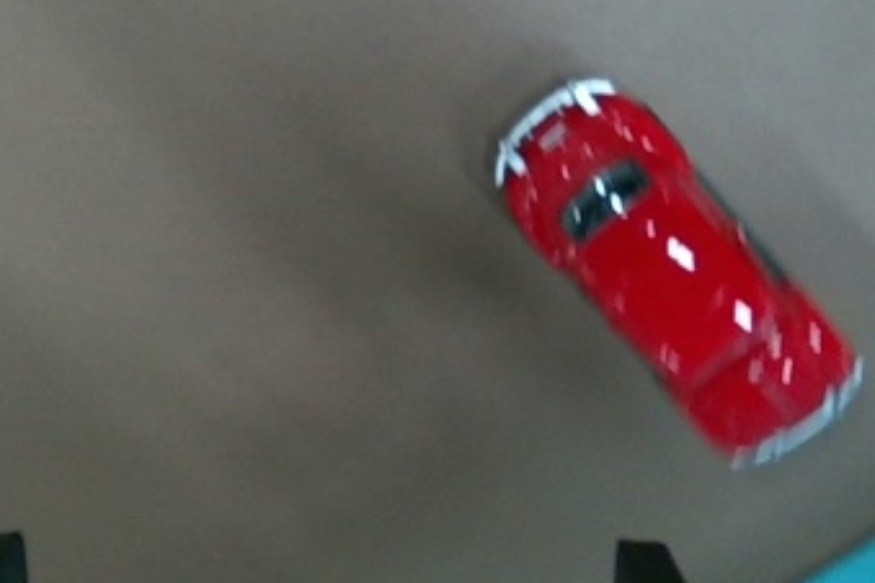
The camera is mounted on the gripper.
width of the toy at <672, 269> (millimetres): 39
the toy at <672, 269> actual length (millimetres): 112
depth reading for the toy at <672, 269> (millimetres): 235
